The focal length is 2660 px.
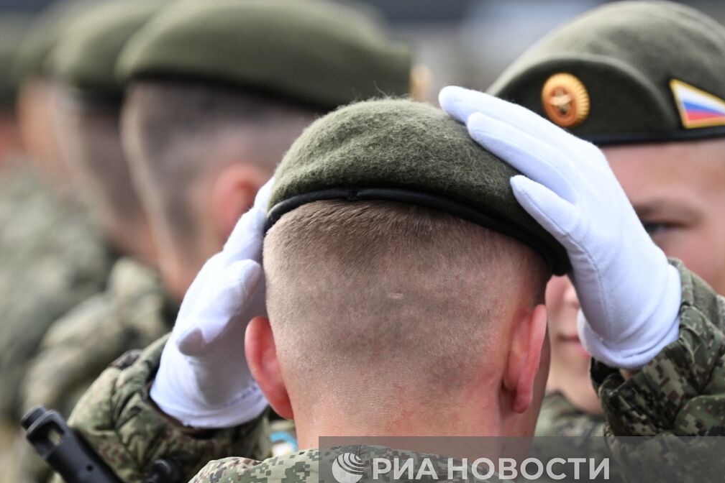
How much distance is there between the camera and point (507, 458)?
3570 millimetres

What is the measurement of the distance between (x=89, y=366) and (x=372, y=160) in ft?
11.3

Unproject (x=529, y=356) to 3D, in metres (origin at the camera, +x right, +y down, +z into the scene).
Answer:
(0.21, 0.15, 3.39)

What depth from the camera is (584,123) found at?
4637mm

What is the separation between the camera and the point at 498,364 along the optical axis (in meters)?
3.37

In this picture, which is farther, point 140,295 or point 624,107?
point 140,295

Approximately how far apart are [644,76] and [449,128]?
1.25m

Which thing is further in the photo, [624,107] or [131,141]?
[131,141]

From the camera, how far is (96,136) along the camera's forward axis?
889cm

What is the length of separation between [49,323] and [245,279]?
4930 millimetres

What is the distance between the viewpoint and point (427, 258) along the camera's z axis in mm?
3312

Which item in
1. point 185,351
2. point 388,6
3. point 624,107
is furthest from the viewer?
point 388,6

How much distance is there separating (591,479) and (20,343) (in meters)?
3.84

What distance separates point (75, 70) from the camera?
8.88m

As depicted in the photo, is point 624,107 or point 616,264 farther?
point 624,107

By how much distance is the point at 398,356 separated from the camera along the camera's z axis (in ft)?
10.8

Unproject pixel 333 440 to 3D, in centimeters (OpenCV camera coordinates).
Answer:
(-4, 25, 332)

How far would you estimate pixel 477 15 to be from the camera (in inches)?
1055

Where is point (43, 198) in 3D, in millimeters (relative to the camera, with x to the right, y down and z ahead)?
(-1441, -193, 12011)

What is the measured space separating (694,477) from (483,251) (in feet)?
1.48

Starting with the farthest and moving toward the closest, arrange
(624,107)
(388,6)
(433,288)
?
(388,6) → (624,107) → (433,288)

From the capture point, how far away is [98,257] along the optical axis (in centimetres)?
931

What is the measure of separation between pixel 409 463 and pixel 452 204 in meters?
0.36
